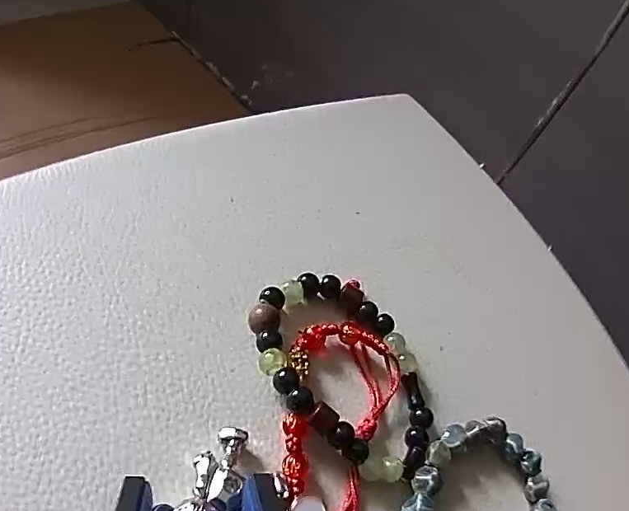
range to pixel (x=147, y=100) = 90.6 centimetres.
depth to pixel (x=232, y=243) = 17.4 centimetres.
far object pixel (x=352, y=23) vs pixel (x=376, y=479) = Pixel (x=352, y=23).
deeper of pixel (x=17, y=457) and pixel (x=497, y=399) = Pixel (x=497, y=399).
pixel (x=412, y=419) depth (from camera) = 15.5 centimetres.
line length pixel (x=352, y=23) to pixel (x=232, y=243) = 66.1 centimetres.
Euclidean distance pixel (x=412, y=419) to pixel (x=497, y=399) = 4.4 centimetres.
